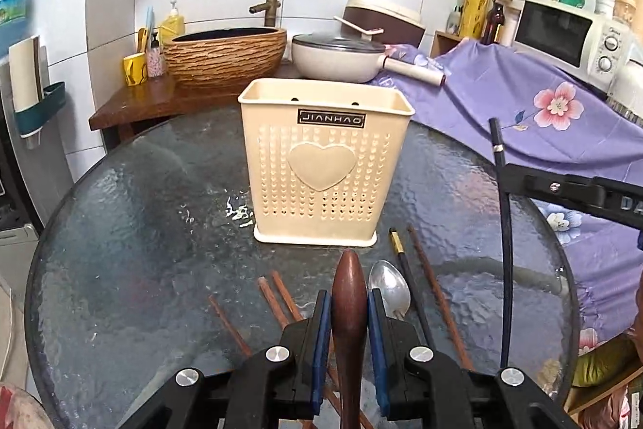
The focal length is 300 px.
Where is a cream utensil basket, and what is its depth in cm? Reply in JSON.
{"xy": [322, 145], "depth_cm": 23.7}
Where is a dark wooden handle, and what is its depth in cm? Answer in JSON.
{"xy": [350, 289], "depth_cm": 11.0}
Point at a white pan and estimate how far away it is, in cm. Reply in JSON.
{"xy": [322, 57], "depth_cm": 70.6}
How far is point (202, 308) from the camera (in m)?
0.237
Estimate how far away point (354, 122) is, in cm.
22.6
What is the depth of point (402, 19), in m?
0.851
